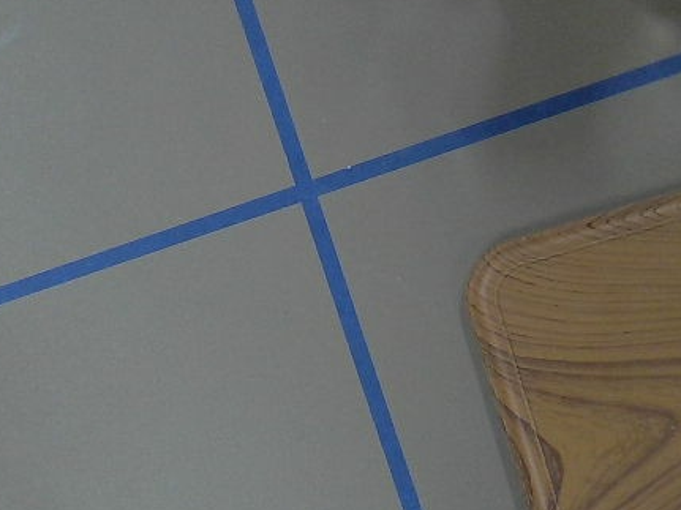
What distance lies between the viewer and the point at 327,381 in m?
0.42

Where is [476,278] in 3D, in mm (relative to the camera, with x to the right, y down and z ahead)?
(75, 13, 409)

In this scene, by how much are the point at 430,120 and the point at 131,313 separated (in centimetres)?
20.6

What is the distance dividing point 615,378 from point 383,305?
0.429 feet

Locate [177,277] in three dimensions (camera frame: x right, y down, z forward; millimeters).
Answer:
(-95, 13, 425)

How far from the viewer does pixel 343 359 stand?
0.42 metres

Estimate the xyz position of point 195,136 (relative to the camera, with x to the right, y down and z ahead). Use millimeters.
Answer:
(-85, -69, 425)

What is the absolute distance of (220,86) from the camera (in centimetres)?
42.5

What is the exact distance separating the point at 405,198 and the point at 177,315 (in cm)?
14.8

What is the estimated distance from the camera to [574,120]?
41.6 centimetres

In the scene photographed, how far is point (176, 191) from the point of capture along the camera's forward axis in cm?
42.6

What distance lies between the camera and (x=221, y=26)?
0.42m

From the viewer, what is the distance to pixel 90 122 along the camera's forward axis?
428 millimetres

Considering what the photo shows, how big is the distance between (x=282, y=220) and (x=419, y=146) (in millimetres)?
89

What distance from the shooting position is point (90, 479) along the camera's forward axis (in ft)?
1.40

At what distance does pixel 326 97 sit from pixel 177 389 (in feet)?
0.62

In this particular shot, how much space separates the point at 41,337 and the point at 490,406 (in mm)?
265

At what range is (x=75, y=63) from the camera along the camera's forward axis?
42.9cm
